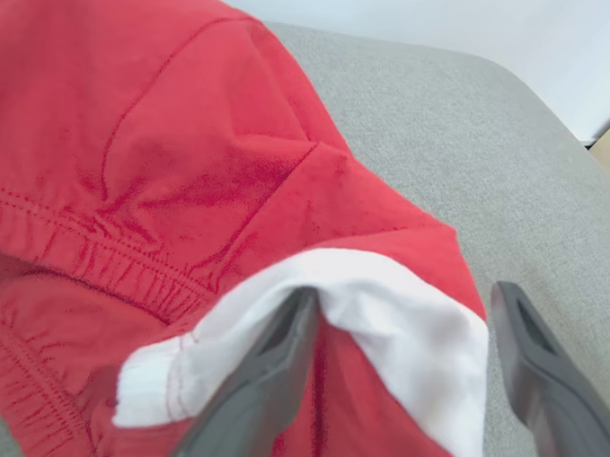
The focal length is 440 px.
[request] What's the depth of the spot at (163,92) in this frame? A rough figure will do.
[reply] 15 cm.
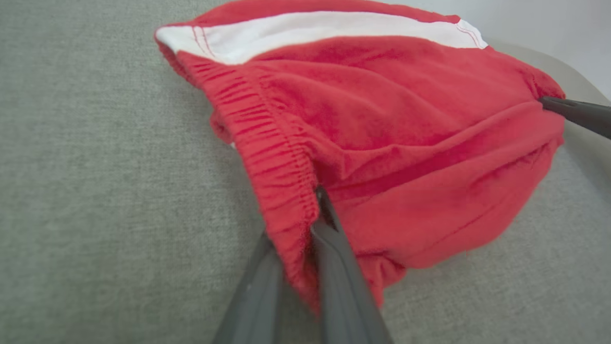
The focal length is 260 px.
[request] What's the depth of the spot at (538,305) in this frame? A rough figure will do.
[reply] 12 cm.
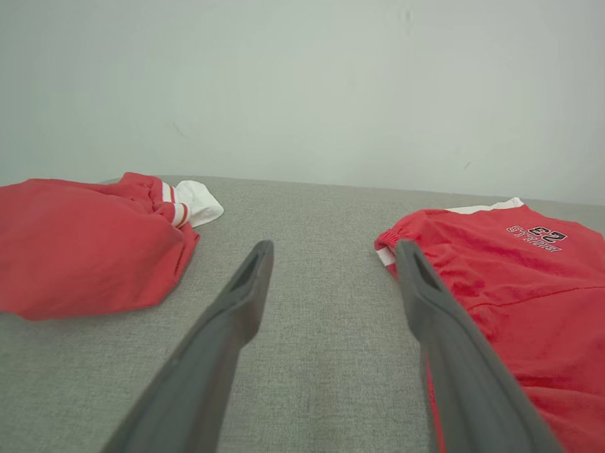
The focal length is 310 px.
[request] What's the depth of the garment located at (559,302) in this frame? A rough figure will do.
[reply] 23 cm.
